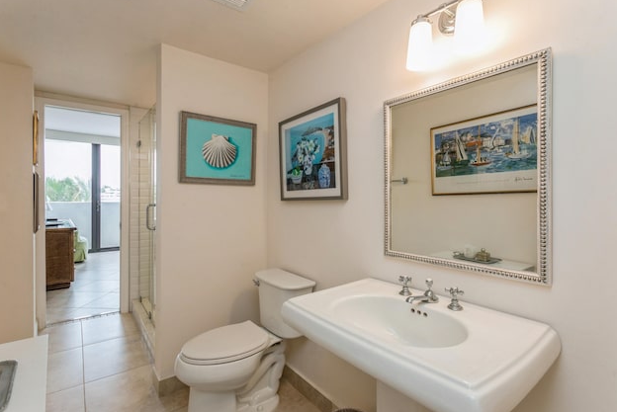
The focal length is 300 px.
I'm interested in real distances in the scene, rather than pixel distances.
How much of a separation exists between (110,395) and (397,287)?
191 centimetres

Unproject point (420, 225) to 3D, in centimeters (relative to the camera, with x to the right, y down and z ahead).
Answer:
(50, 9, 133)

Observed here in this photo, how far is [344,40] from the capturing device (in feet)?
5.45

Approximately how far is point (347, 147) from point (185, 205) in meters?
1.11

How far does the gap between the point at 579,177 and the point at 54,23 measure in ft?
8.10

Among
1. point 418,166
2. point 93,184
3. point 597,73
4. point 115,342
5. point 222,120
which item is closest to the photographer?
point 597,73

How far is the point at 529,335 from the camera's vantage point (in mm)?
876

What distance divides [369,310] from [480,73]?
40.1 inches

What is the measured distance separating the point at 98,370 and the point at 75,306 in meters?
1.59

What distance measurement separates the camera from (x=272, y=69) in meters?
2.22

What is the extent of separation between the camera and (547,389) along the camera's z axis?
3.14 feet

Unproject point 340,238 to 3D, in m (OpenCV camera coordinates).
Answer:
(0.18, 0.19, 1.69)

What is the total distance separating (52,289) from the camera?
3.84 m

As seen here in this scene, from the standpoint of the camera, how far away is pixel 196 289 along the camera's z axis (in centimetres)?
199

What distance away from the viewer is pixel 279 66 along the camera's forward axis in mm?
2164

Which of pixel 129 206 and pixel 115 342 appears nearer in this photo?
pixel 115 342

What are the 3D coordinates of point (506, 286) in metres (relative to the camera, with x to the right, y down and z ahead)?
(0.69, 0.28, 1.04)

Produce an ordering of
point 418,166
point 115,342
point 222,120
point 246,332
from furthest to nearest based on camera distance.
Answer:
point 115,342 > point 222,120 > point 246,332 > point 418,166

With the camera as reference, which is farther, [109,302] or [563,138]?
[109,302]

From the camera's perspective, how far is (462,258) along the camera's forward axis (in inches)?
46.1

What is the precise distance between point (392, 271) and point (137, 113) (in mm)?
3057

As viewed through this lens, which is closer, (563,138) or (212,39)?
(563,138)

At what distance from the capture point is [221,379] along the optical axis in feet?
4.81
